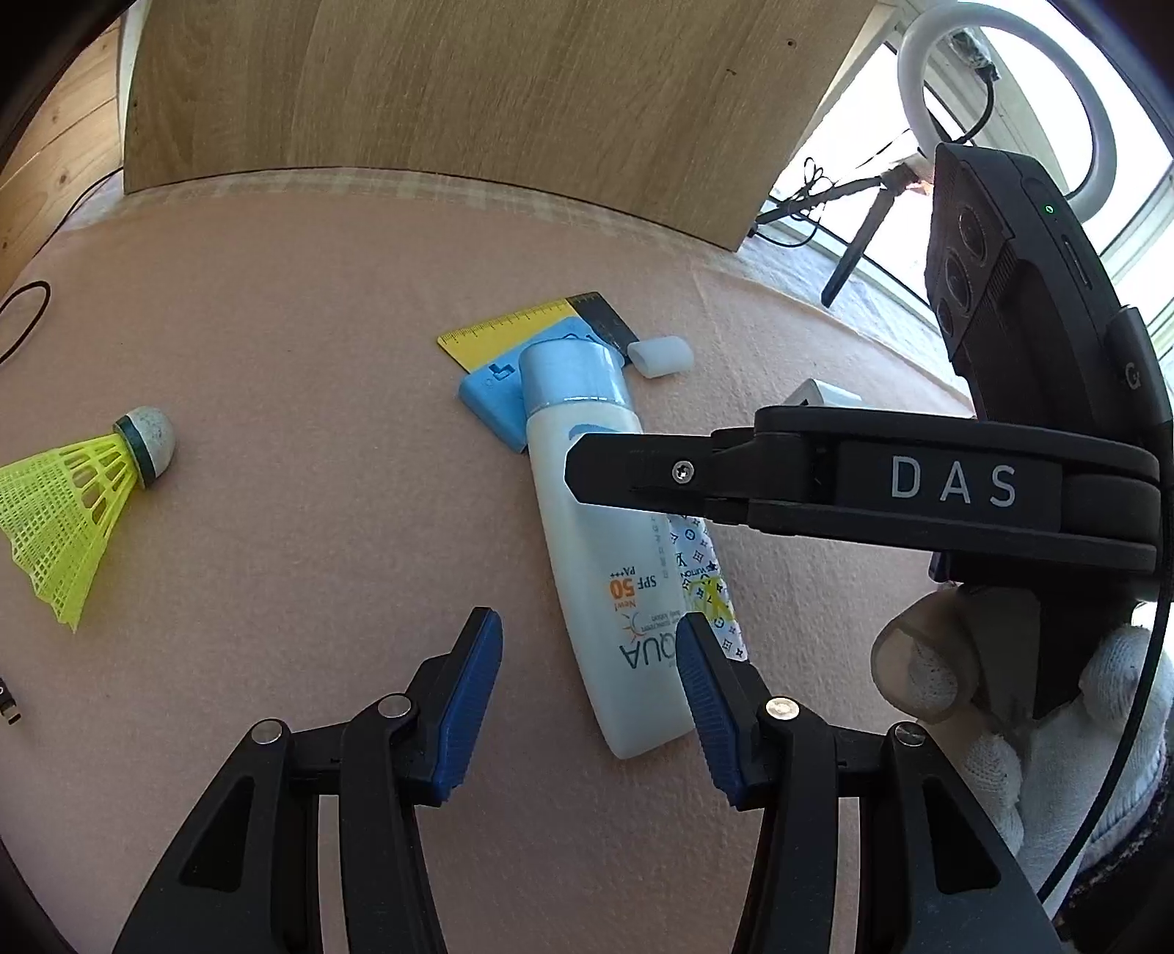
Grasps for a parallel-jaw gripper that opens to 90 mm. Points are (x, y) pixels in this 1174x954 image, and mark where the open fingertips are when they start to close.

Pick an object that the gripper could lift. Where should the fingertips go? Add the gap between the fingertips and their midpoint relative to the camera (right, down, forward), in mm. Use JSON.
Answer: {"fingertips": [[637, 332], [679, 391]], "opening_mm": 41, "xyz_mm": [35, -72, 222]}

